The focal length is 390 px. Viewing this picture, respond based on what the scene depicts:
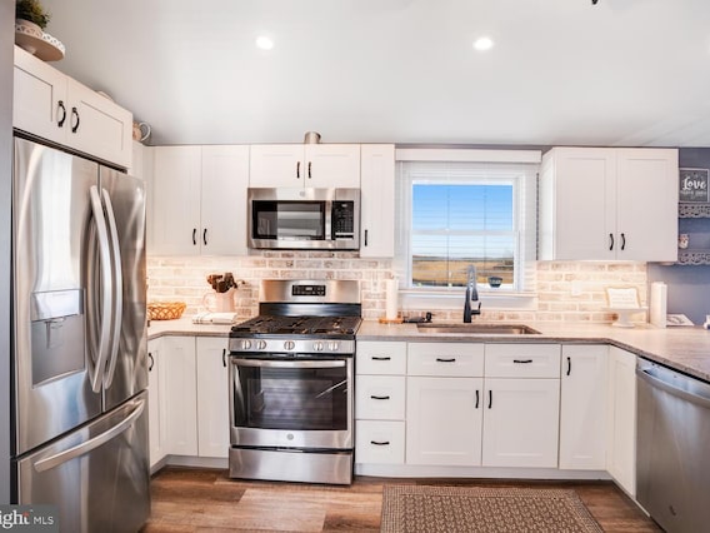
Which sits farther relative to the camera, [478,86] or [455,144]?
[455,144]

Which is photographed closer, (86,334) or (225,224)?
(86,334)

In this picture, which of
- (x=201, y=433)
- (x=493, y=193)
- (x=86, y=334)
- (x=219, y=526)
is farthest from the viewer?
(x=493, y=193)

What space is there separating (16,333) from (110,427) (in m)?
0.64

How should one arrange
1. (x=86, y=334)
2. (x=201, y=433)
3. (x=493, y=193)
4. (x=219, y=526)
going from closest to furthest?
(x=86, y=334) → (x=219, y=526) → (x=201, y=433) → (x=493, y=193)

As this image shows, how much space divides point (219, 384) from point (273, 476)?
2.20 feet

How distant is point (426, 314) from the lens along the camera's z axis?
120 inches

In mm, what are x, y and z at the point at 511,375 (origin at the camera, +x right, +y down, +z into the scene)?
(999, 695, 2455)

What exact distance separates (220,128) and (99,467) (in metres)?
2.21

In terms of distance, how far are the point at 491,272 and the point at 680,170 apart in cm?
160

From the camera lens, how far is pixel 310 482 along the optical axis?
98.1 inches

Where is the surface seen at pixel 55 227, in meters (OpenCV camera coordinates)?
(-1.12, -0.15, 1.53)

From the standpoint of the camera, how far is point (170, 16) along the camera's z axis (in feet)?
6.81

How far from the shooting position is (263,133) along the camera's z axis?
295cm

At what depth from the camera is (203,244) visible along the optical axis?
3.02 m

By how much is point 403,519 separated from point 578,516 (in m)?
0.97

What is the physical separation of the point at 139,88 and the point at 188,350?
1729mm

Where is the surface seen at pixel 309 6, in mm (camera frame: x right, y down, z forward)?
(-223, -1286, 1963)

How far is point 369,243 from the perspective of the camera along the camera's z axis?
115 inches

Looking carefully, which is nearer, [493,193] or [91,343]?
[91,343]

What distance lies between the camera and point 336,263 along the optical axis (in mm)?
3193

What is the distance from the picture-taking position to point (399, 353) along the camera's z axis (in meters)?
2.52

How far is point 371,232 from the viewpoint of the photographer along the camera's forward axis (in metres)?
2.92
